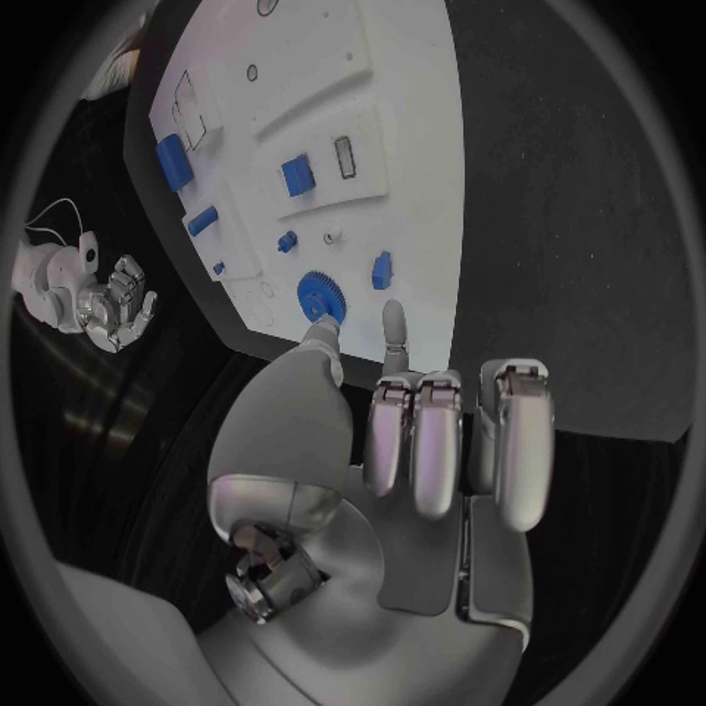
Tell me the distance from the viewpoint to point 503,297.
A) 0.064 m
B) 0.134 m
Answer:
B
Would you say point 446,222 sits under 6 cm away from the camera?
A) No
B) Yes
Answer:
A
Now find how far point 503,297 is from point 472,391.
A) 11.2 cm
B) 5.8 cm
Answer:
A
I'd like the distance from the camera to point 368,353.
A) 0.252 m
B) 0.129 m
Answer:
A
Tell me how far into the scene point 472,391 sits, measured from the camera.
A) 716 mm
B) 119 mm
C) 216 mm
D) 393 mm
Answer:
C
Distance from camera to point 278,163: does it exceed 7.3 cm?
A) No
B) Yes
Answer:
B
